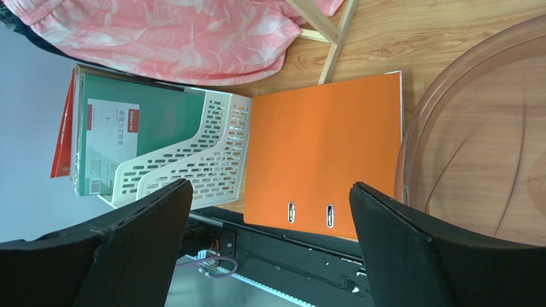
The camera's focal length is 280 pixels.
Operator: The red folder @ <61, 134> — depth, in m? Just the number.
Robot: 0.564
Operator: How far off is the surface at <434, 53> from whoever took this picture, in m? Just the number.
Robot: 0.458
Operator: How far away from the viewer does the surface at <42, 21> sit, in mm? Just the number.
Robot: 329
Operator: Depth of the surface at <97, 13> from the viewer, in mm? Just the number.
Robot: 355
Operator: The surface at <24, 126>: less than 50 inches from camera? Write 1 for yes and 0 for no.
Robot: 1
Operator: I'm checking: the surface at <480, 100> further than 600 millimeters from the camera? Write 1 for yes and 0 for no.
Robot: 0
